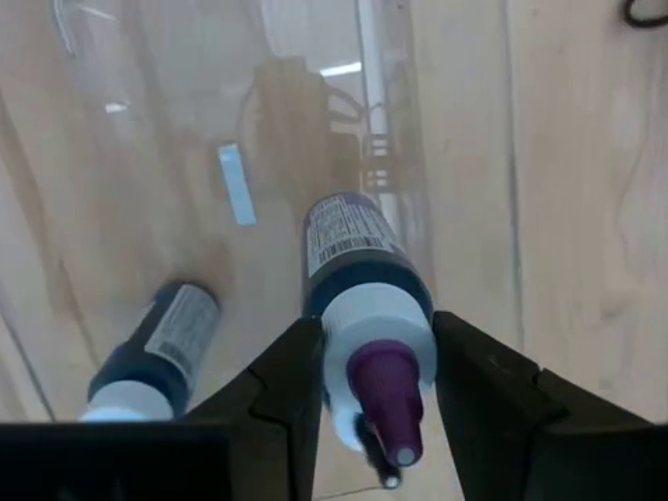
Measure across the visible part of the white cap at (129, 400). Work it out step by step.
Actual size: about 2.3 cm
Edge pixels: (91, 400), (167, 400)
Size in pixels = 167 - 91 = 76 px
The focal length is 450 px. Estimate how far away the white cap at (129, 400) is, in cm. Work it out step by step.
Depth = focal length * actual size / size in pixels = 450 * 2.3 / 76 = 13.6 cm
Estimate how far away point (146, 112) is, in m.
0.189
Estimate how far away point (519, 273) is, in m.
0.229
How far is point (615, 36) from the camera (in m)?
0.194
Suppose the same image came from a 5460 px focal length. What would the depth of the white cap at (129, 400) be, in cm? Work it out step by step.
Depth = focal length * actual size / size in pixels = 5460 * 2.3 / 76 = 165.2 cm
